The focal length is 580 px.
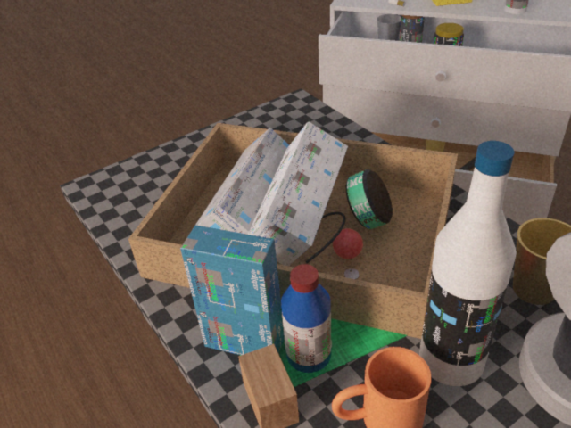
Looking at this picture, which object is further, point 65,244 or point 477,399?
point 65,244

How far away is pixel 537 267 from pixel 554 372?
0.418 feet

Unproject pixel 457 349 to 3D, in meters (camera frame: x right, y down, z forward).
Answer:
(0.184, 0.145, 0.617)

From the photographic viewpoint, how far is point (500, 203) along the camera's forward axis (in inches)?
20.33

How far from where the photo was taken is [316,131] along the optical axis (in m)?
0.84

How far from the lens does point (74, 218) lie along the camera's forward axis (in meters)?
2.36

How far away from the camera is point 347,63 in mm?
1632

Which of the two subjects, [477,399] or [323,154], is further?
[323,154]

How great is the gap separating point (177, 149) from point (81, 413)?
39.69 inches

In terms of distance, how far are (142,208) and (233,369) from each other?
1.179ft

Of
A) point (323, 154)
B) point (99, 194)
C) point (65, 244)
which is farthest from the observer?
point (65, 244)

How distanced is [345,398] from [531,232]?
33.8 cm

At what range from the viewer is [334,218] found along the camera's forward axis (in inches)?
35.07

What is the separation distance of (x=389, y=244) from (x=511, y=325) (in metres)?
0.20

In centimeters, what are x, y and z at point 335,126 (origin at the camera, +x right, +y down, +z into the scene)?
(9.6, -16.7, 109.5)

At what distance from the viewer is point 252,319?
0.65 meters

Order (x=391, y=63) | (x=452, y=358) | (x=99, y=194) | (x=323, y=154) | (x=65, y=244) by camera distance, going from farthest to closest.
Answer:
(x=65, y=244)
(x=391, y=63)
(x=99, y=194)
(x=323, y=154)
(x=452, y=358)

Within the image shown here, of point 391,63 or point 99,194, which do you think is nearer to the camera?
point 99,194

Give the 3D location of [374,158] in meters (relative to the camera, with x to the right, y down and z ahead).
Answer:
(0.142, -0.089, 0.920)

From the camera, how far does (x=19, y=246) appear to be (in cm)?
224.5

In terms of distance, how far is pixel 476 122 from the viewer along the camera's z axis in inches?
64.99

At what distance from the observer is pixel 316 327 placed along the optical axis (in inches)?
24.89

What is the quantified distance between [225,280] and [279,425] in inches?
6.69
